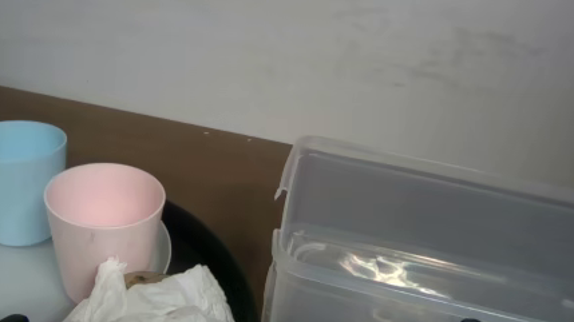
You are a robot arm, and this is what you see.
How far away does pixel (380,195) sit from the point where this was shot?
approximately 40.2 cm

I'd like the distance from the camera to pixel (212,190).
approximately 48.0 cm

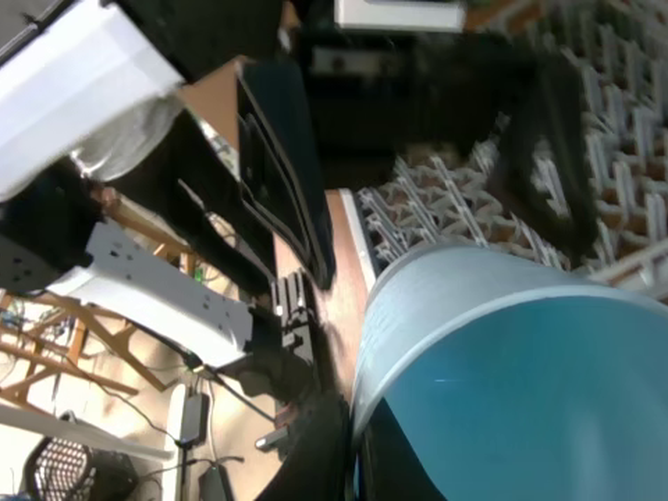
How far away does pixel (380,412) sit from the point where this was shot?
approximately 8.0 cm

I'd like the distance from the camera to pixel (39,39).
approximately 24.2 cm

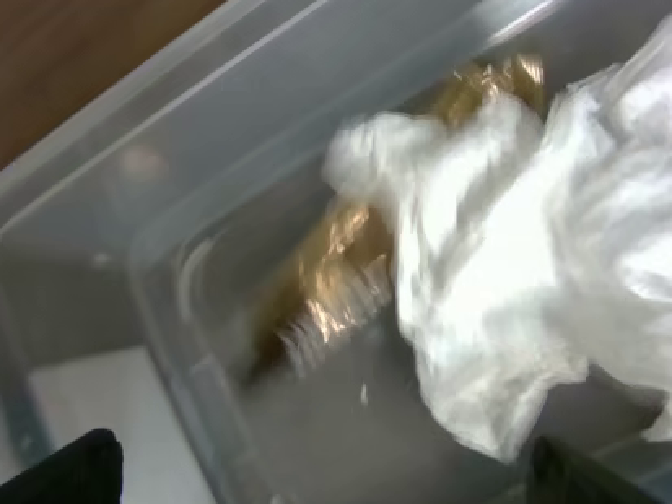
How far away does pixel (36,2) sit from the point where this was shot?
approximately 29.7 cm

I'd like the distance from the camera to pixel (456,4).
approximately 19.6 cm

